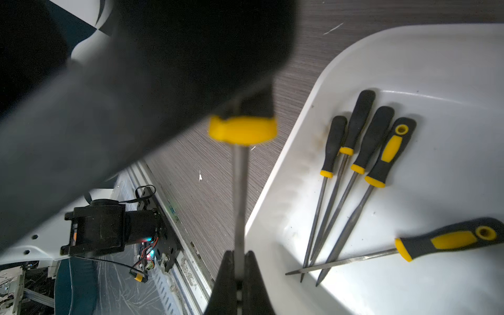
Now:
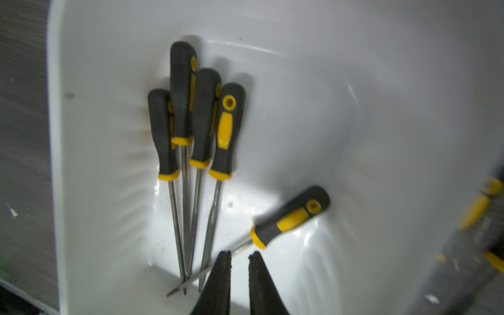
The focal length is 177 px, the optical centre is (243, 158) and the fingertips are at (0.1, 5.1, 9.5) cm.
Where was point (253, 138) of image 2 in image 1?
[415, 162]
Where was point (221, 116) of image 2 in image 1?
[391, 138]
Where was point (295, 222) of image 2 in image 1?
[457, 244]
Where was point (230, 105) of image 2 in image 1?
[402, 131]
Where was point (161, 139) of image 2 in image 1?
[332, 147]
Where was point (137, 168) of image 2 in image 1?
[305, 163]
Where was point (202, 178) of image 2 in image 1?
[355, 181]
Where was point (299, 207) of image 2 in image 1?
[465, 229]
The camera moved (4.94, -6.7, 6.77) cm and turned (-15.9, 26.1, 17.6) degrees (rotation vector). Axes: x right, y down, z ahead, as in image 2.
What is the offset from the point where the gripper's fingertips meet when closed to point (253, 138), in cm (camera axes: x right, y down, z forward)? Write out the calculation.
In image 1: (415, 162)
Lens distortion: small
Corrected for the turn = (415, 162) rotated by (15.9, -26.1, -17.6) degrees = (295, 85)
Disparity in y = 85 - 138 = -53 px
Pixels from centre = 85 - 158 = -73 px
Depth = (focal length * move down - pixels from centre * move ahead) / disparity = (177 * (-6.7) - (-73) * 6.77) / (-53) = (-1185.9 - (-494.21)) / (-53) = -691.69 / (-53) = 13.1 cm
Right of the camera = (x - centre x) * depth / focal length = (253 - 243) * 13.1 / 177 = 0.7 cm
Down from the camera = (y - centre y) * depth / focal length = (138 - 158) * 13.1 / 177 = -1.5 cm
From the fingertips = (right, down, depth) - fingertips = (0.7, -1.5, 13.1) - (0.1, 5.1, 9.5) = (0.6, -6.6, 3.6) cm
Would the fingertips close on that exact spot? no
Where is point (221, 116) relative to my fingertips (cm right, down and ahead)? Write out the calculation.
In image 1: (391, 138)
Lens distortion: small
Corrected for the turn = (391, 138) rotated by (15.9, -26.1, -17.6) degrees = (277, 67)
Disparity in x = 277 - 221 = 56 px
Pixels from centre = 277 - 243 = 34 px
Depth = (focal length * move right - pixels from centre * move ahead) / disparity = (177 * 4.94 - 34 * 6.77) / 56 = (874.38 - 230.18) / 56 = 644.2 / 56 = 11.5 cm
Right of the camera = (x - centre x) * depth / focal length = (221 - 243) * 11.5 / 177 = -1.4 cm
Down from the camera = (y - centre y) * depth / focal length = (116 - 158) * 11.5 / 177 = -2.7 cm
From the fingertips = (right, down, depth) - fingertips = (-1.4, -2.7, 11.5) - (0.1, 5.1, 9.5) = (-1.5, -7.8, 2.0) cm
Would the fingertips close on that exact spot? no
